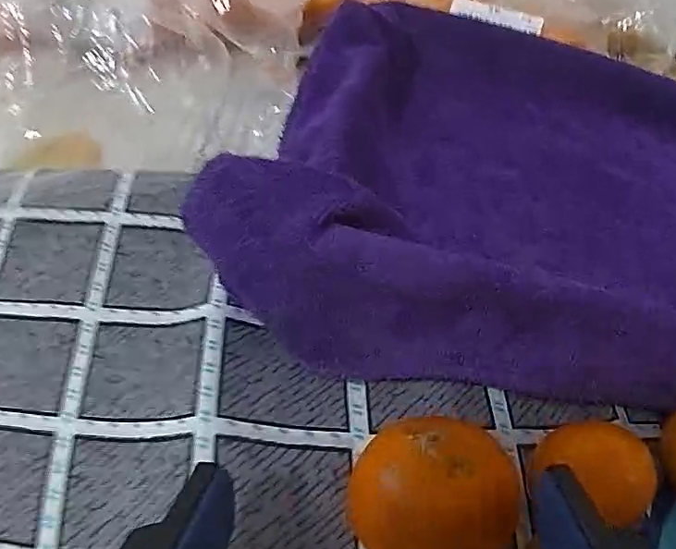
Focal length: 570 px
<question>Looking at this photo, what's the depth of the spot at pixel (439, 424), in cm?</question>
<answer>13 centimetres</answer>
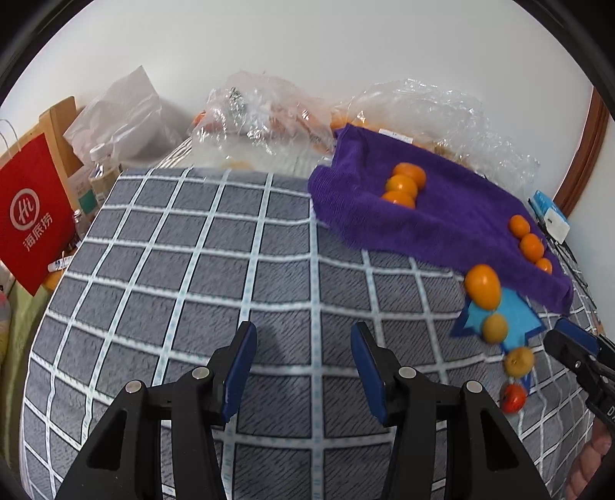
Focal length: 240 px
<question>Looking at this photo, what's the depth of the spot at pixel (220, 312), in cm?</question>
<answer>13 centimetres</answer>
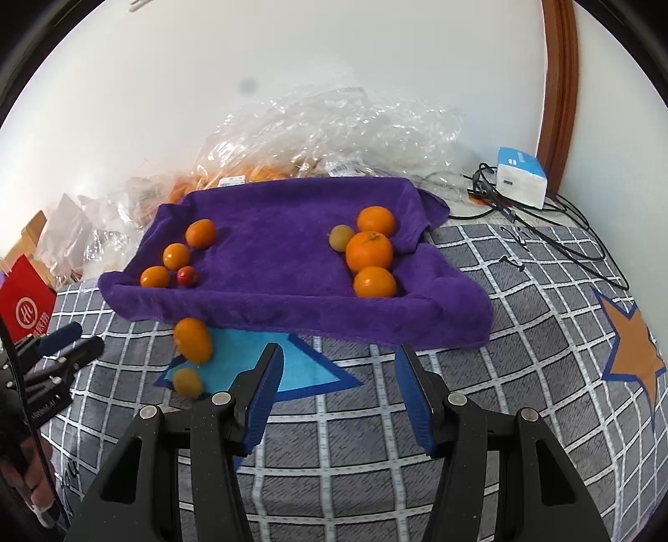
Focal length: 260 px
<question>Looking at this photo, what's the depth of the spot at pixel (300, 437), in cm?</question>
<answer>15 centimetres</answer>
